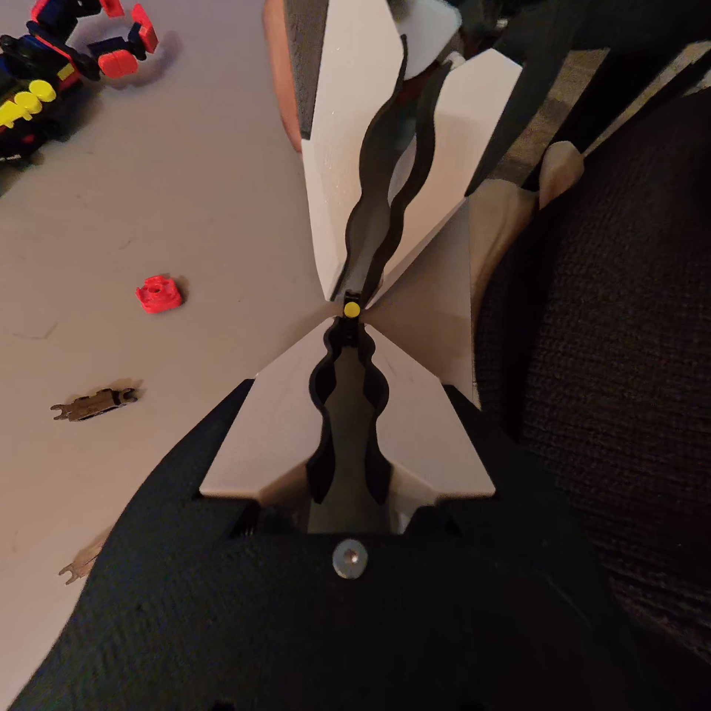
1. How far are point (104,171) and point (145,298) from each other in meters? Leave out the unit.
0.070
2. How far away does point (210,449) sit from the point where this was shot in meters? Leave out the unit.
0.073
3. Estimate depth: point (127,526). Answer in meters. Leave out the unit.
0.058
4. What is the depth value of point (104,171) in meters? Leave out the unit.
0.143
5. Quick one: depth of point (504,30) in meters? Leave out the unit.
0.095
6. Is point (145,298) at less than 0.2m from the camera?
yes
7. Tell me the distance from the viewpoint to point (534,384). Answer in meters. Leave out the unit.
0.143
